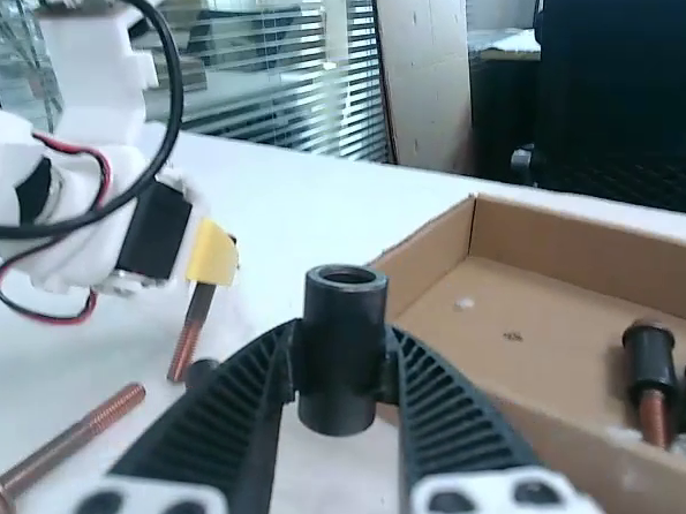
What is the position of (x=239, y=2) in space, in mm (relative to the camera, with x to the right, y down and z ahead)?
(-189, -464, 961)

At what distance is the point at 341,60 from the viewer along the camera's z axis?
3.673 ft

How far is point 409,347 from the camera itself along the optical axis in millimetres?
120

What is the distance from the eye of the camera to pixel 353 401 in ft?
0.401

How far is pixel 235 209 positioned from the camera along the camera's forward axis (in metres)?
0.452

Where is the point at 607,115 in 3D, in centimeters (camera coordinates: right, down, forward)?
(32.6, -17.5, 63.5)

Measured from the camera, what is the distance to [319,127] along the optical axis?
1068mm

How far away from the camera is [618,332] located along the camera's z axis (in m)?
0.251

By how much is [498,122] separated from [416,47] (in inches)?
18.89

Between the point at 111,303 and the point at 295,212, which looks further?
the point at 295,212

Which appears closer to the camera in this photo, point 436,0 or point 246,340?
point 246,340

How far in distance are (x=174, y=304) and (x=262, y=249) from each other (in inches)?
3.19

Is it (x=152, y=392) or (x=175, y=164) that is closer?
(x=152, y=392)

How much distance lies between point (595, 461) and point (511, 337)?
10.2cm

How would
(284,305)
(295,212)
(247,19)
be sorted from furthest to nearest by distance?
(247,19) → (295,212) → (284,305)

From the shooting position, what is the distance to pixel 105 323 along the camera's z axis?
1.001ft

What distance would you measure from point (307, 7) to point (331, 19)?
0.062 meters

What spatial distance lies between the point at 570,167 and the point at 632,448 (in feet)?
1.982

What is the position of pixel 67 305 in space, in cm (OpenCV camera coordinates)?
(-16.8, 3.0, 32.4)

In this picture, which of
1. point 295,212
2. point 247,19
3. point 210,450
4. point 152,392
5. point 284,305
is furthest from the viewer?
point 247,19

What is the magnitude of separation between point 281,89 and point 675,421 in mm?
898

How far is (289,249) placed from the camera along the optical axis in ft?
1.235

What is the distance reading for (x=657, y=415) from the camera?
192 millimetres
